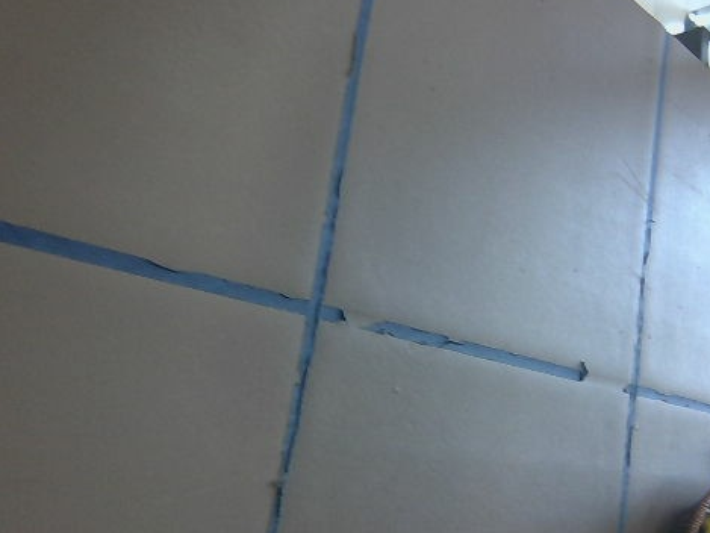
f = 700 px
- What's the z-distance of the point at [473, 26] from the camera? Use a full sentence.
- In camera coordinates, the point at [473, 26] has a depth of 56.6 cm.
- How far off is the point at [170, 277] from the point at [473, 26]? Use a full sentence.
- The 3D distance between the point at [473, 26] and the point at [170, 277] comes to 32.9 cm.
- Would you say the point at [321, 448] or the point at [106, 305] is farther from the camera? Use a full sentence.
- Seen from the camera, of the point at [321, 448] and the point at [106, 305] the further one is the point at [321, 448].
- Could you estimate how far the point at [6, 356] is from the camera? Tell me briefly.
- The point at [6, 356] is at a depth of 33.8 cm.
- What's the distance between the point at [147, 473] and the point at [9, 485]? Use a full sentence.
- A string stretched from the point at [147, 473] to the point at [9, 485] would measure 6.6 cm.
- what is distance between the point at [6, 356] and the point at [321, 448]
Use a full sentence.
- Between the point at [6, 356] and the point at [321, 448], the distance is 19.3 cm.
